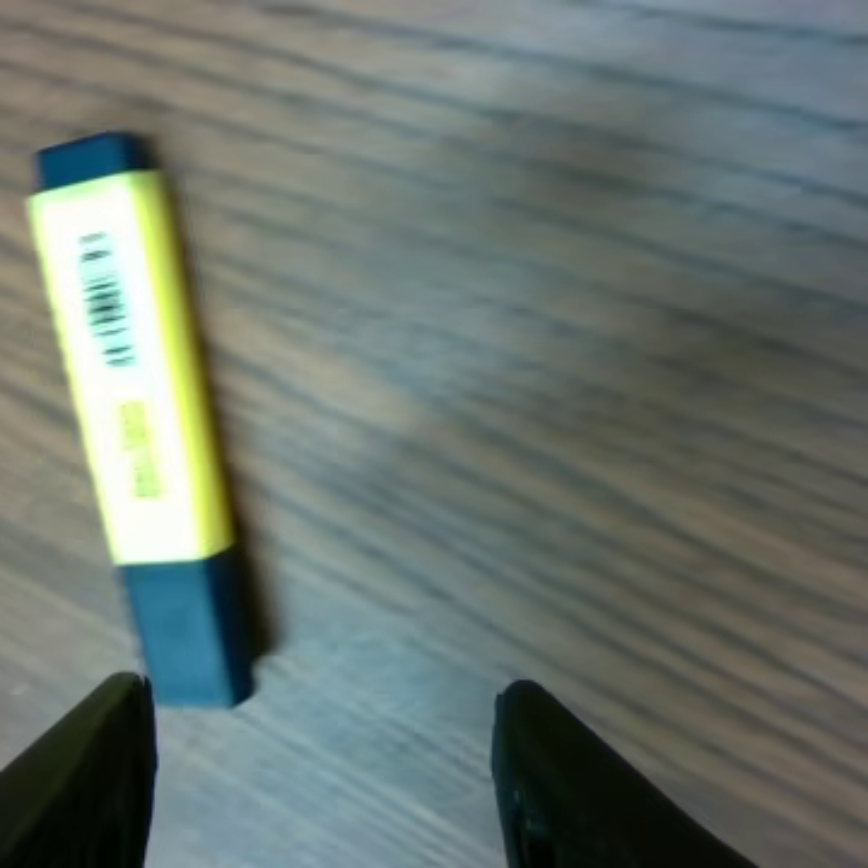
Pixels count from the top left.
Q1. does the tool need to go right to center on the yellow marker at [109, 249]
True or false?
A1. false

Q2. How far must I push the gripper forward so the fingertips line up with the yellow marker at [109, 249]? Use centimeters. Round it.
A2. Estimated 7 centimeters.

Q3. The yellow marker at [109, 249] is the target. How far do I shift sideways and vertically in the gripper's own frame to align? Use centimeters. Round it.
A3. Go 4 centimeters left and 4 centimeters up.

